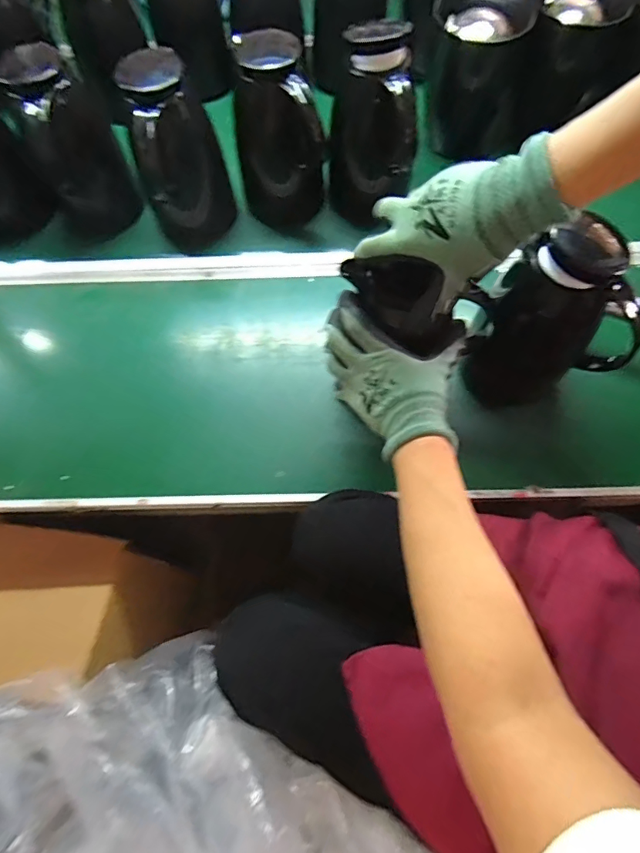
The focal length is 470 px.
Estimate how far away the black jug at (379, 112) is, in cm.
65.4
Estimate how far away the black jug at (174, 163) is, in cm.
67.3
